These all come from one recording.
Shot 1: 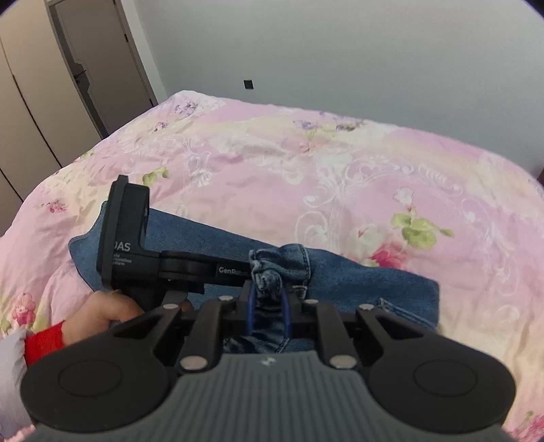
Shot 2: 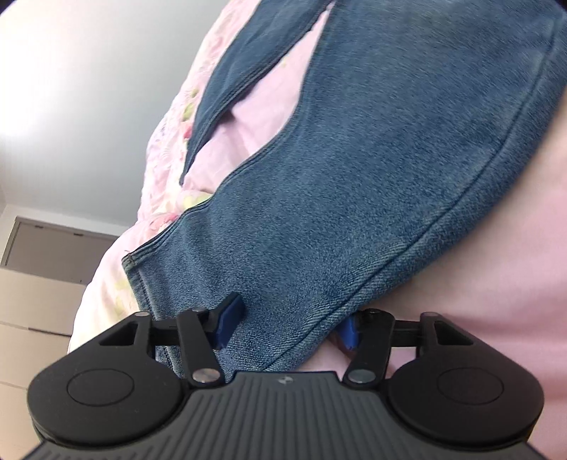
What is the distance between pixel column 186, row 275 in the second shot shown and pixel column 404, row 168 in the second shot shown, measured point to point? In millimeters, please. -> Around 177 mm, point to point.
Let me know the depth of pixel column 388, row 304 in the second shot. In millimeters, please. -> It's 127 mm away.
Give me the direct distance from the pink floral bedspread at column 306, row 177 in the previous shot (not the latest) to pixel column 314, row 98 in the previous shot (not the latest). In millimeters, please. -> About 1566 mm apart.
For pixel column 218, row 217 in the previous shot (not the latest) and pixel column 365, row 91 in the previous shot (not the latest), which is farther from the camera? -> Pixel column 365, row 91 in the previous shot (not the latest).
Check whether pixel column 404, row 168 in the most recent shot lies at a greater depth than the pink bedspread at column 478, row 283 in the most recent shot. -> yep
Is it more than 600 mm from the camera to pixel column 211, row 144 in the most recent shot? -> nope
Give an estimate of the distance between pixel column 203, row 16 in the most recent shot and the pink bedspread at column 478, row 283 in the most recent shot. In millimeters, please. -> Roughly 2074 mm.
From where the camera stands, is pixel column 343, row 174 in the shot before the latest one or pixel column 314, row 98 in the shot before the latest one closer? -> That would be pixel column 343, row 174 in the shot before the latest one.
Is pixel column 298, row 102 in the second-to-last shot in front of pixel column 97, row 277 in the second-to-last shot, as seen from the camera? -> nope
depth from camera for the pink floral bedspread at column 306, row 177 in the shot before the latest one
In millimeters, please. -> Roughly 449 mm.
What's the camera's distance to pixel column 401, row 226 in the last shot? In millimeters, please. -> I'd estimate 116 mm.
